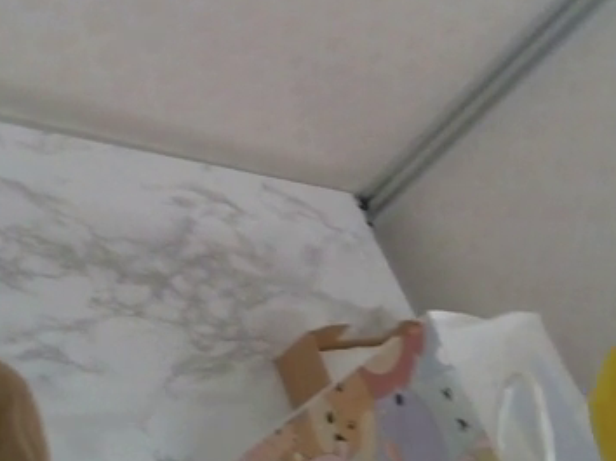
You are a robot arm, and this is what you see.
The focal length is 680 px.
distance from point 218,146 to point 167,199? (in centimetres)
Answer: Measured in 3D, the distance from point 218,146 to point 167,199 is 13.0 centimeters.
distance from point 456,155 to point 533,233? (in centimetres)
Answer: Measured in 3D, the distance from point 456,155 to point 533,233 is 15.3 centimeters.
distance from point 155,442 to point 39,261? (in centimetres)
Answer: Measured in 3D, the distance from point 155,442 to point 39,261 is 17.4 centimeters.
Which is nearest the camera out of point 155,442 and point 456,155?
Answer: Out of point 155,442 and point 456,155, closest to the camera is point 155,442.
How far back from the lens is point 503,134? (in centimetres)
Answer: The camera's distance to point 503,134 comes out to 89.2 centimeters.
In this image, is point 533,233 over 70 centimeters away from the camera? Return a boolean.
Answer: True
